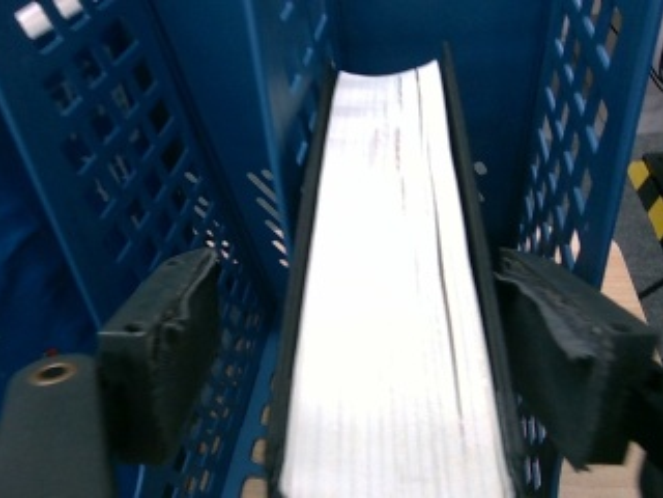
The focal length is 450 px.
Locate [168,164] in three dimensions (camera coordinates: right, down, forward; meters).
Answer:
(-0.078, -0.040, 0.213)

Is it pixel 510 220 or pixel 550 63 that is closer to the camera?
pixel 550 63

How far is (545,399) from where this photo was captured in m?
0.08

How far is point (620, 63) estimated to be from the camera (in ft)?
0.33

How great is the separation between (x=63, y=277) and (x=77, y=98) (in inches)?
2.83

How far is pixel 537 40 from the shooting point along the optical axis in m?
0.18

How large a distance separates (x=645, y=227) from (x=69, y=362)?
131.2 centimetres

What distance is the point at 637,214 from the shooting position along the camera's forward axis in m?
1.14

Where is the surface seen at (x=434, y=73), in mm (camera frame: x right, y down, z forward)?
(30, -51, 132)

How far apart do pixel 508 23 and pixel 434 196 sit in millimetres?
119

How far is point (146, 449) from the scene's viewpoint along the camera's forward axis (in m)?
0.07

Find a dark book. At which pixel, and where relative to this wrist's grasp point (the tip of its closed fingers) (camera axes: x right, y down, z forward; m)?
(390, 301), offset (0.006, 0.003, -0.033)

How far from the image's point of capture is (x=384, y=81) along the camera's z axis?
5.36 inches

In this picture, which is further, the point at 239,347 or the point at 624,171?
the point at 239,347

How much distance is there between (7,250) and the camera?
15.4 centimetres

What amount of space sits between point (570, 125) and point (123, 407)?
145mm

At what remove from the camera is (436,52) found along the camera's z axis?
18.6 centimetres

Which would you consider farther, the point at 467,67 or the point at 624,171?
the point at 467,67
